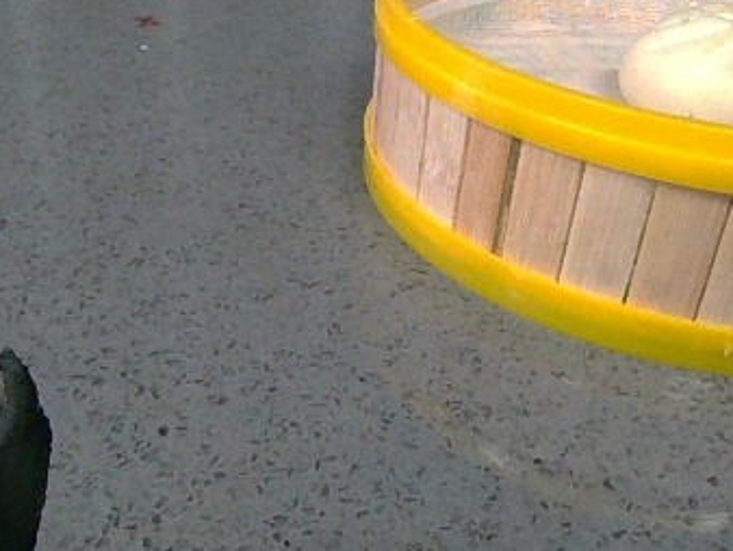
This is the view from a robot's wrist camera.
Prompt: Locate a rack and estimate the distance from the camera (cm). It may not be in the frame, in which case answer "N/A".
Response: N/A

Prompt: Any off-white pleated bun in view? Reply YES or NO.
Response: YES

Prompt: At which pixel can you see the yellow-rimmed wooden steamer basket, and how far away, in cm? It may not be in the frame, in which case answer "N/A".
Response: <651, 231>, 22 centimeters

